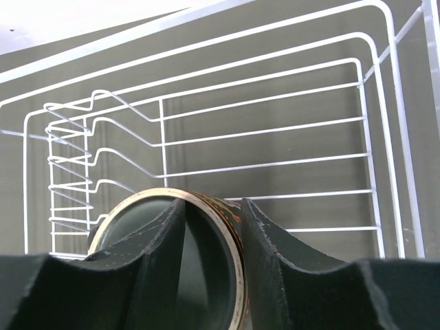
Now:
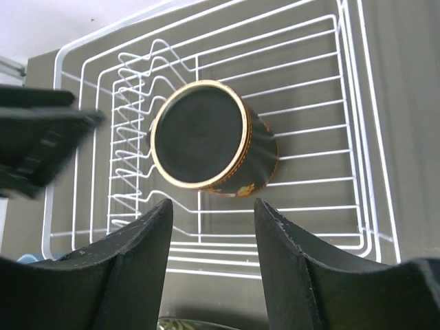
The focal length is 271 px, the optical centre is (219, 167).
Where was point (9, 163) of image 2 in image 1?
out of view
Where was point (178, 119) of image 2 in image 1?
hidden
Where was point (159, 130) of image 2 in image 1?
hidden
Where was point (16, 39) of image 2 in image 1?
out of view
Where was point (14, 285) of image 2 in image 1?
on the gripper
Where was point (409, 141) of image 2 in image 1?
out of view
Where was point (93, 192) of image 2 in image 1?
hidden
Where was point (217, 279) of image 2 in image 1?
out of view
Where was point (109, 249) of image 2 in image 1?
on the gripper
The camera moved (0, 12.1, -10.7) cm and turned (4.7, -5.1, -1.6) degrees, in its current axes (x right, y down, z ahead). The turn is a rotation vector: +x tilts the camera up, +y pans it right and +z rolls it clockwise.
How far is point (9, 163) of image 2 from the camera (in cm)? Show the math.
In image 1: out of view, so can't triangulate
Estimated depth ≈ 18.0 cm
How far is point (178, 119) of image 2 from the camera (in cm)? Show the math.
In image 1: hidden, so can't triangulate
Estimated depth ≈ 26.0 cm
